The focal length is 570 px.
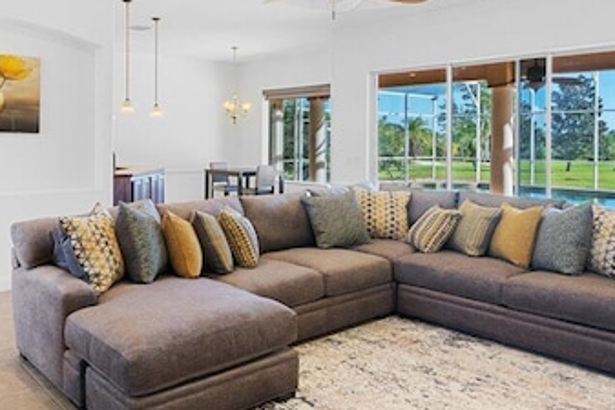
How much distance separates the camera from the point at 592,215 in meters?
4.07

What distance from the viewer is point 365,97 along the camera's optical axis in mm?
7254

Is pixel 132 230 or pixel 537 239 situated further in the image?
pixel 537 239

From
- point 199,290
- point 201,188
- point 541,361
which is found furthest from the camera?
point 201,188

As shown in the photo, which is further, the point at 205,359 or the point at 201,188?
the point at 201,188

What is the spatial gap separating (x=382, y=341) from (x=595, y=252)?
1.51 metres

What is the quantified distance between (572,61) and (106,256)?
471 cm

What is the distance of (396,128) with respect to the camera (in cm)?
762

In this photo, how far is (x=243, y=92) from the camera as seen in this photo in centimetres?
1134

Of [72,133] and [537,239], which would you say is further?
[72,133]

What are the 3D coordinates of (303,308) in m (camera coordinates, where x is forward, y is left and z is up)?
(3.91, 0.04, -0.67)

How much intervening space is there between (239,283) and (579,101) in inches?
155

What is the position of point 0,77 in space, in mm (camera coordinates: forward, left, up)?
(4960, 2834, 1175)

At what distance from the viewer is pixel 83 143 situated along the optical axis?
562 cm

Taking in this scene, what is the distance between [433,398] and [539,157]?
3560 mm

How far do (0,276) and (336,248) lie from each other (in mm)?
3021

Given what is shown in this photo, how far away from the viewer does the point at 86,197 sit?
5562 mm

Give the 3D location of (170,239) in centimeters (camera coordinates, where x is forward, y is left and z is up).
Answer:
(363, 88, -21)

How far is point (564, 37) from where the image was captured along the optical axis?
552 cm

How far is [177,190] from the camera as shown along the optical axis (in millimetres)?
10781

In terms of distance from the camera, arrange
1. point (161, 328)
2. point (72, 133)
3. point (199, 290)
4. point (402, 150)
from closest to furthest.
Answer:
point (161, 328) < point (199, 290) < point (72, 133) < point (402, 150)

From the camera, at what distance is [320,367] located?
3579mm

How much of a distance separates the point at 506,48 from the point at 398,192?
204 centimetres
